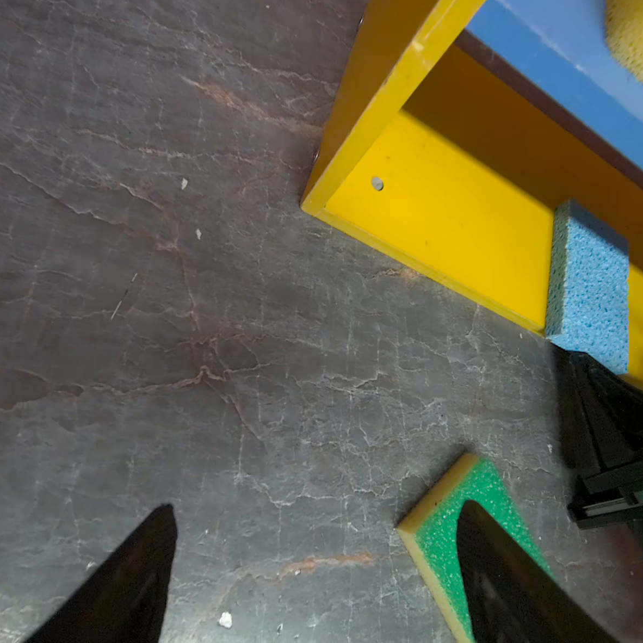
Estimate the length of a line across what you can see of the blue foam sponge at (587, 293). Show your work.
Actual span ≈ 11.6 cm
Edges: (587, 352), (588, 211)
Apparent span = √((588 - 587)² + (352 - 211)²) = 141 px
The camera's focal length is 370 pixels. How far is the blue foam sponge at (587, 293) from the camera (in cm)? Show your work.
Depth = focal length × actual span / apparent span = 370 × 11.6 / 141 = 30.4 cm
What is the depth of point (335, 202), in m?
0.233
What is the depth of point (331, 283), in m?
0.234
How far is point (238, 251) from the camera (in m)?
0.215
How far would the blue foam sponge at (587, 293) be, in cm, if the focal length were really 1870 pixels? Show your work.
Depth = focal length × actual span / apparent span = 1870 × 11.6 / 141 = 153.8 cm
